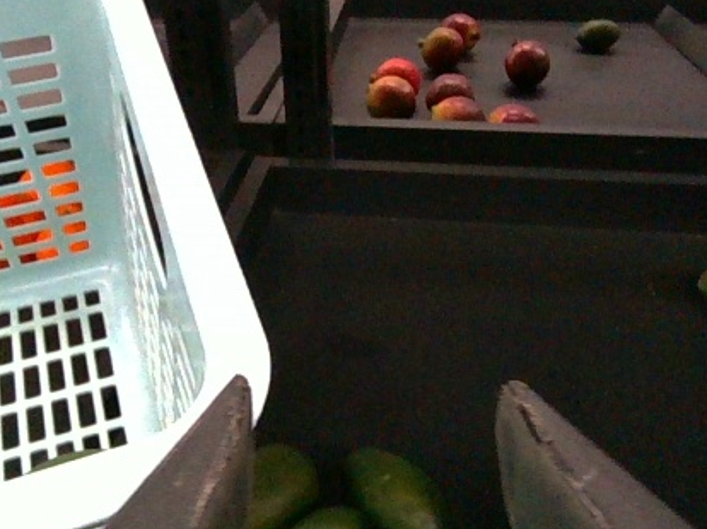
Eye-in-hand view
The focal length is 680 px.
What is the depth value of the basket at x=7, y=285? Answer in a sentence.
The depth of the basket is 42.4 centimeters.
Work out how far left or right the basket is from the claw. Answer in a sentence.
The side offset from the fingertips to the basket works out to 20.3 centimeters to the left.
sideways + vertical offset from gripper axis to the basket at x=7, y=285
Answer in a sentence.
The sideways and vertical offset from the gripper's axis to the basket at x=7, y=285 is 20.3 centimeters to the left and 16.2 centimeters down.
